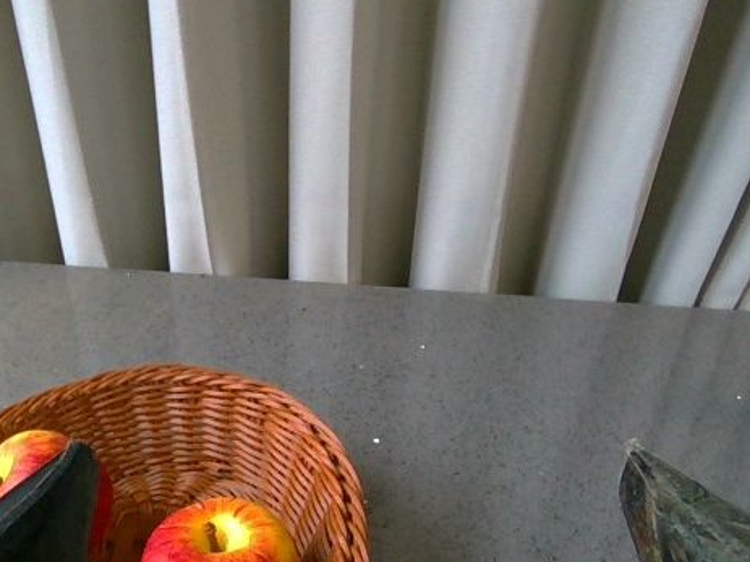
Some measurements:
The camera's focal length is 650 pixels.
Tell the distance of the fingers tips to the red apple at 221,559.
From the fingertips, the distance to the red apple at 221,559 comes to 0.199 m.
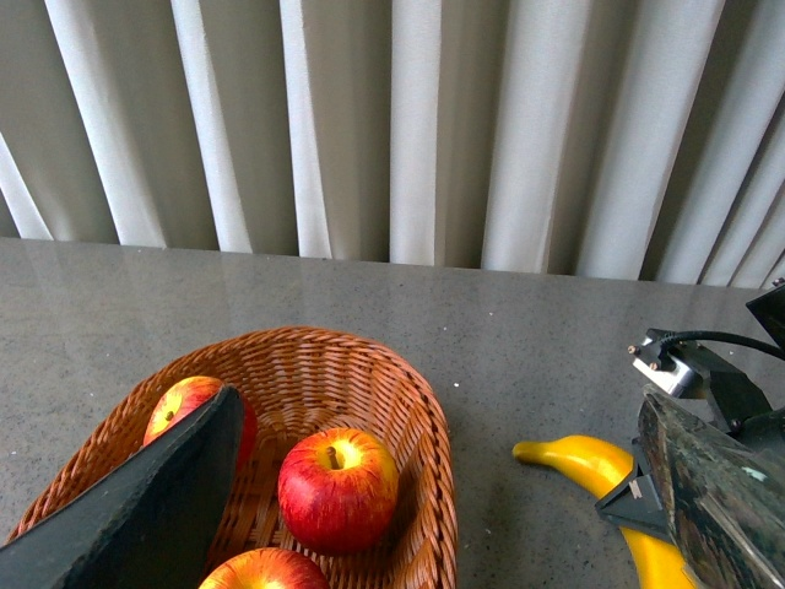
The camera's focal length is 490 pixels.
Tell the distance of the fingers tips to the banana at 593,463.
From the fingertips, the distance to the banana at 593,463 comes to 0.315 m.
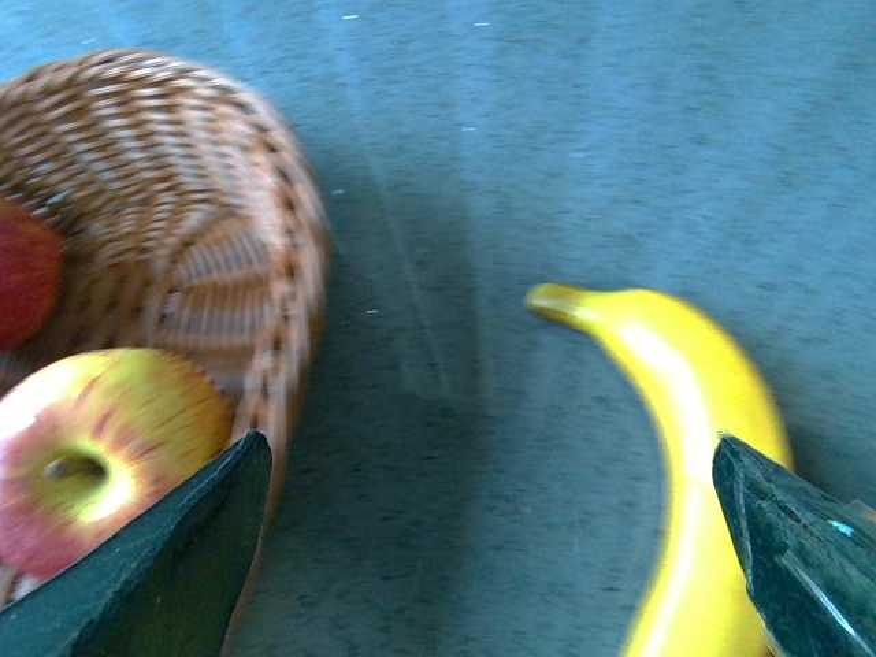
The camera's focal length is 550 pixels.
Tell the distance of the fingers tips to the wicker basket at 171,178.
From the fingertips, the distance to the wicker basket at 171,178 comes to 0.252 m.
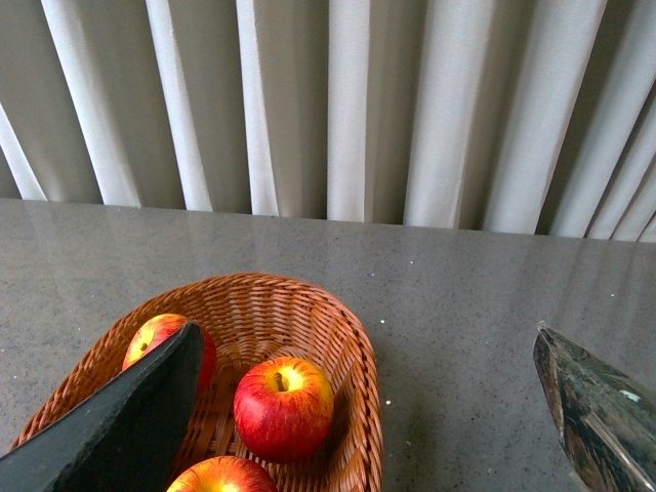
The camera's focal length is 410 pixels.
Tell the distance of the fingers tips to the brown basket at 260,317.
From the fingertips, the distance to the brown basket at 260,317 comes to 0.343 m.
